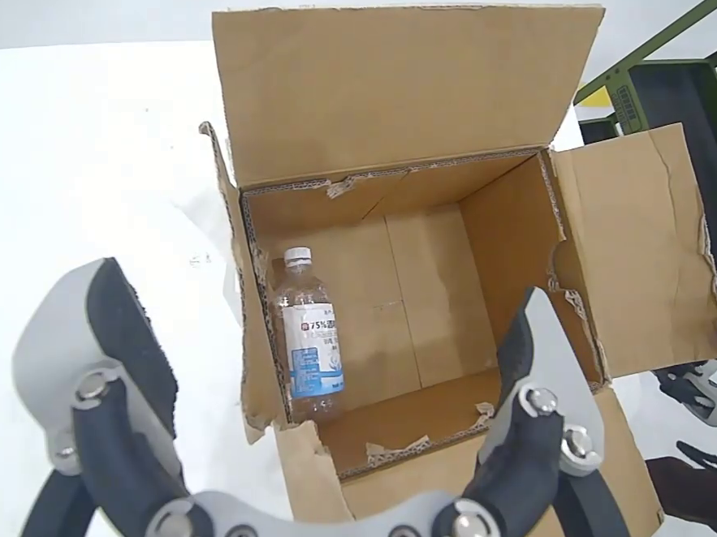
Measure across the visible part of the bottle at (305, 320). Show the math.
Physical size: about 18.2 cm
Opposite edges: (296, 248), (319, 419)
Size in pixels = sqrt((319 - 296)^2 + (419 - 248)^2) = 173 px
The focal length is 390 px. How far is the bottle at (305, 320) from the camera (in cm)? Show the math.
Depth = focal length * physical size / size in pixels = 390 * 18.2 / 173 = 41.0 cm
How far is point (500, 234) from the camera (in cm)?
45.6
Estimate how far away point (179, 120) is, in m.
0.464
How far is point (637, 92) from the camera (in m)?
0.888
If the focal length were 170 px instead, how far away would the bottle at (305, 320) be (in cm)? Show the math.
Depth = focal length * physical size / size in pixels = 170 * 18.2 / 173 = 17.9 cm
